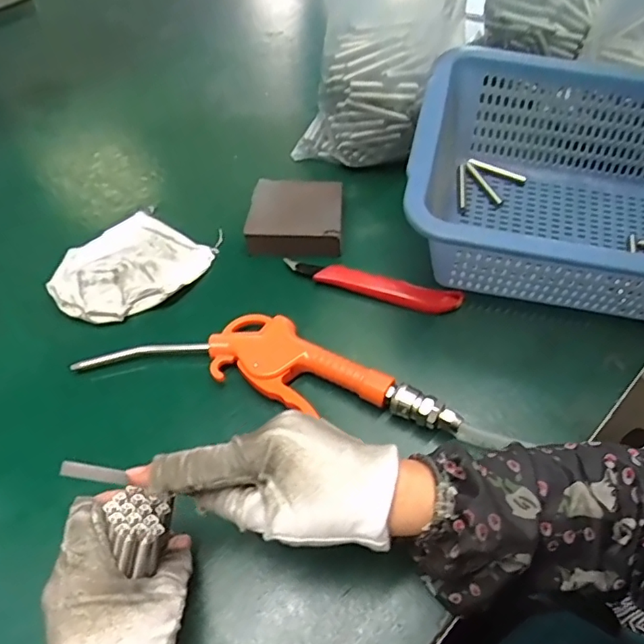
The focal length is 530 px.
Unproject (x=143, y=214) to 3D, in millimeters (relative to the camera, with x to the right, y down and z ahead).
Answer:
(-157, -92, 513)

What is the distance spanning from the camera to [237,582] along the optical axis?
31.9 cm

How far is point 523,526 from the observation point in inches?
9.97

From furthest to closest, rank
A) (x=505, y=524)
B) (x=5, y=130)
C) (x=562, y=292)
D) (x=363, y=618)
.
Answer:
(x=5, y=130)
(x=562, y=292)
(x=363, y=618)
(x=505, y=524)

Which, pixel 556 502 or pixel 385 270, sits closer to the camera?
pixel 556 502

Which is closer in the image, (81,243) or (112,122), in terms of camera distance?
(81,243)

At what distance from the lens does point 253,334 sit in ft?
1.35

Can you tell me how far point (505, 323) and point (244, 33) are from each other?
0.52m

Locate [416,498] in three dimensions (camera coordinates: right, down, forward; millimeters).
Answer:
(48, 91, 258)

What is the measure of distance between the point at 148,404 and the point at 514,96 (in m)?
0.41

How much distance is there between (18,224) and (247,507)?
0.38 m

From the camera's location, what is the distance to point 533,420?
1.246 feet

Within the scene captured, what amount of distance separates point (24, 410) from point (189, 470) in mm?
209

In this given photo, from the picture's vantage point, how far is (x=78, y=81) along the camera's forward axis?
0.69 metres

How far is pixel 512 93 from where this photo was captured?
495 mm

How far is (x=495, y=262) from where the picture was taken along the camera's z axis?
392 mm

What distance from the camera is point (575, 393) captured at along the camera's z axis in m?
0.39

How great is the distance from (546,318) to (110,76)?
0.57m

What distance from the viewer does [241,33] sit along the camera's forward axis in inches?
28.34

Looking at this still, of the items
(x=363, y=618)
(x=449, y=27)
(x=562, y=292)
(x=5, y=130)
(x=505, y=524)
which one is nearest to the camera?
(x=505, y=524)

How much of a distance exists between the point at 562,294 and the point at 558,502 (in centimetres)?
19.8

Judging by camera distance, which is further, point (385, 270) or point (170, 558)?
point (385, 270)

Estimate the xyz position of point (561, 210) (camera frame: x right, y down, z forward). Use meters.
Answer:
(0.233, -0.107, 0.505)
